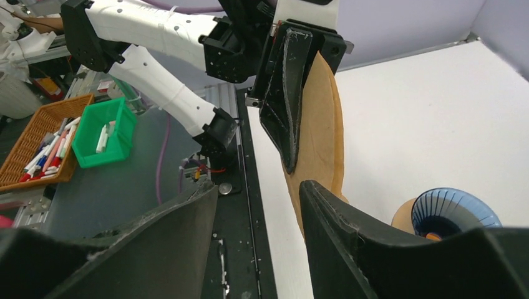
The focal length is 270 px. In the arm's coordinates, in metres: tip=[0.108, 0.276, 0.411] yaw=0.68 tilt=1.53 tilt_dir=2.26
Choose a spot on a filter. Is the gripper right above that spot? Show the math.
Filter: at (319, 124)
Spot straight below the gripper: (299, 298)
Gap right in the picture ≈ 0.042 m
Gap up in the picture ≈ 0.061 m
Picture right, in the arm's axes = (cos(yaw), sin(yaw)) = (cos(0.68), sin(0.68)) = (0.778, 0.629)
Picture up, in the arm's axes = (-sin(yaw), cos(yaw)) = (-0.629, 0.778)
Move = gap right × picture right + gap up × picture up = 0.042 × (0.778, 0.629) + 0.061 × (-0.629, 0.778) = (-0.006, 0.074) m
Target = tip + move = (0.108, 0.276) + (-0.006, 0.074) = (0.102, 0.350) m
Length of the move = √((-0.006)² + 0.074²) = 0.074 m
Lined up (within 0.02 m)? 0.074 ≥ 0.02, so no
